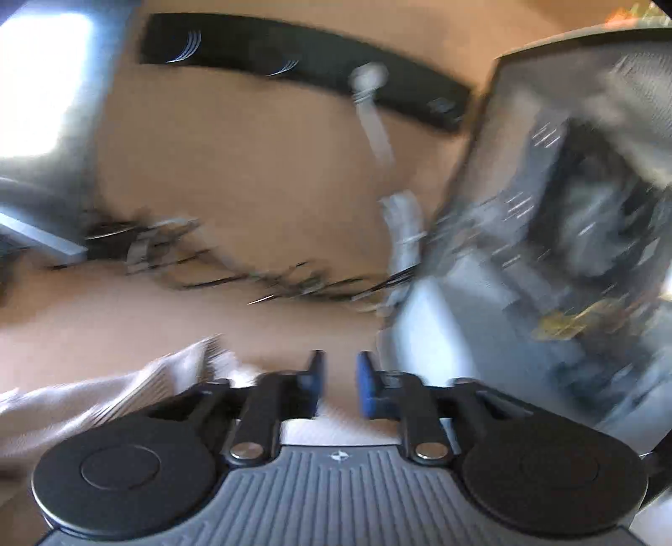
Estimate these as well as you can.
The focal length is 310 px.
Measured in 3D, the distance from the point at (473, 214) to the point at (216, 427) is 35.1 cm.
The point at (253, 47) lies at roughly 29.0 cm from the camera.
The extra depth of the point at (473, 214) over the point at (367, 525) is 30.1 cm.
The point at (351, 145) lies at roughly 37.8 cm from the camera.
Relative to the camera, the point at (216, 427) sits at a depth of 6.4 cm.
